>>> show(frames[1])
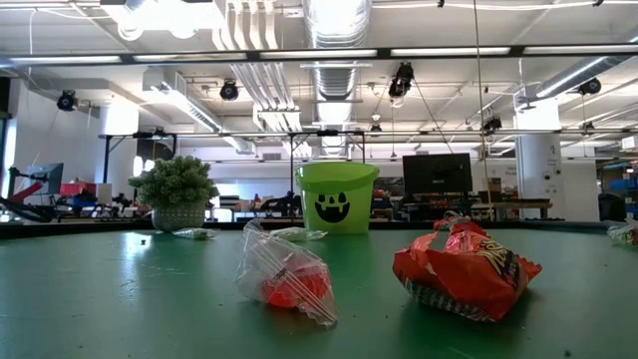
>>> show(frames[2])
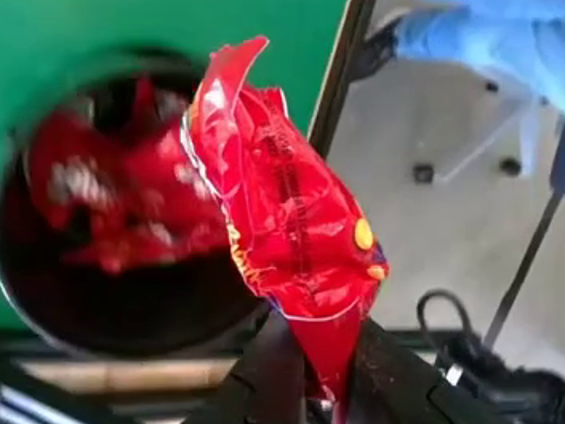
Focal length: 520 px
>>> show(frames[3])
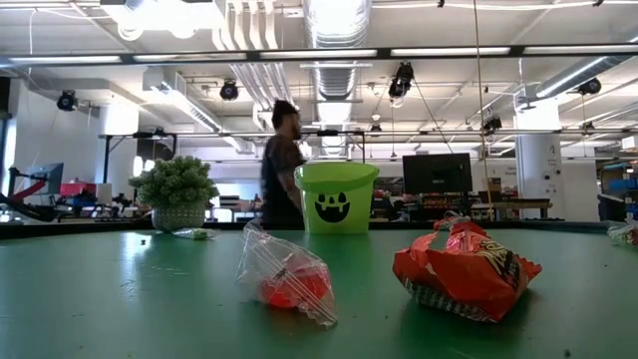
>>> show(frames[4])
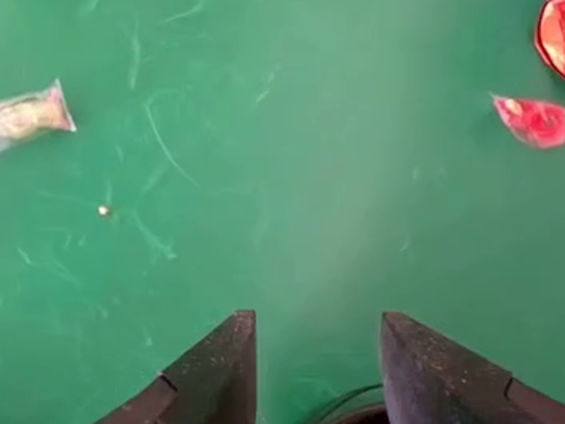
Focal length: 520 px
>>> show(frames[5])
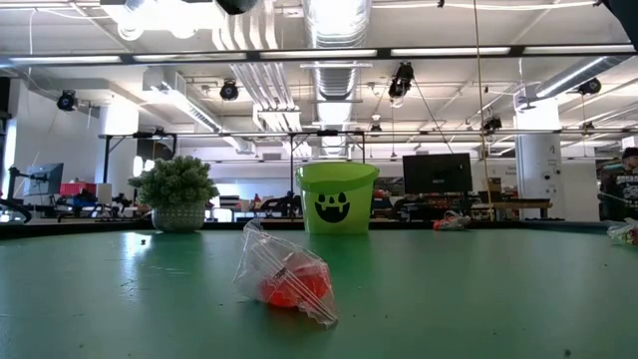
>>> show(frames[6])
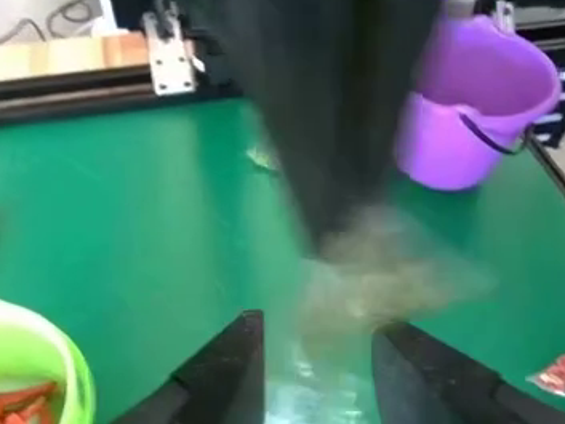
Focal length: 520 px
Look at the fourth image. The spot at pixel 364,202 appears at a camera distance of 36.7 cm.
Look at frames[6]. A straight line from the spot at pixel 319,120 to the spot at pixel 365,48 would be 1.8 cm long.
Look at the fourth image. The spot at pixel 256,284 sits 35.1 cm from the camera.
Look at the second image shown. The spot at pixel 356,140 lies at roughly 143.4 cm from the camera.
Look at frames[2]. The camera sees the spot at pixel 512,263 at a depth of 201.9 cm.
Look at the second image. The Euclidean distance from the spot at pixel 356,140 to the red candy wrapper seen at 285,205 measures 137.2 cm.
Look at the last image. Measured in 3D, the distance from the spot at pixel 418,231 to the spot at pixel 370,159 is 47.4 cm.
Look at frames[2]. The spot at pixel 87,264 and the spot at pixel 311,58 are 20.7 cm apart.
